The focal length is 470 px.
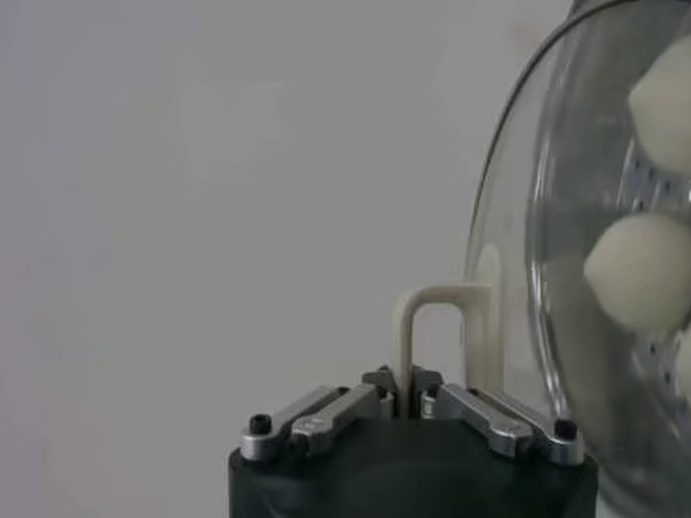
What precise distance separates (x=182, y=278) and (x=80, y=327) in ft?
0.437

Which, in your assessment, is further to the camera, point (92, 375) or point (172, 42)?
point (172, 42)

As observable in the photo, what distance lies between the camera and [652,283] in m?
0.250

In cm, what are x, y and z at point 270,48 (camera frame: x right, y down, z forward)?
(-10.0, -28.7, 64.7)

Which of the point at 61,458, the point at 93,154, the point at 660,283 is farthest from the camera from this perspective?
the point at 93,154

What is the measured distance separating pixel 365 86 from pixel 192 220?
28.8 centimetres

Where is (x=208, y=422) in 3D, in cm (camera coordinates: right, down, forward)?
(-16.0, 19.3, 55.6)

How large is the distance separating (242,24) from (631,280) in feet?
1.985

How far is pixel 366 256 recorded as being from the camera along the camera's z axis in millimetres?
591

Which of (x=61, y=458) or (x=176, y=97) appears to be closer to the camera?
(x=61, y=458)

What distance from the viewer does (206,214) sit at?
606 mm

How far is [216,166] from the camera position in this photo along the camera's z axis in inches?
24.29

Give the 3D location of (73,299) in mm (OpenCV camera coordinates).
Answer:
(-332, 49, 592)

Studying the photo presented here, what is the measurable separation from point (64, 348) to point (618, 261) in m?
0.602

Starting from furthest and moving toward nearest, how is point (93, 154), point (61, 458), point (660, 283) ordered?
point (93, 154), point (61, 458), point (660, 283)

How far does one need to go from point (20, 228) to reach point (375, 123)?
46.7 cm

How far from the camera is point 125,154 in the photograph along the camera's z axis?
0.624 meters

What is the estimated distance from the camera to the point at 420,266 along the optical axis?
58.3 centimetres

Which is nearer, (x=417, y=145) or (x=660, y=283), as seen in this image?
(x=660, y=283)

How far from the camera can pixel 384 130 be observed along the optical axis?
24.27 inches

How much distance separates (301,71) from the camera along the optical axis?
2.093 ft

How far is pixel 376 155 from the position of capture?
611 millimetres

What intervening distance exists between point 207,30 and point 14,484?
610mm
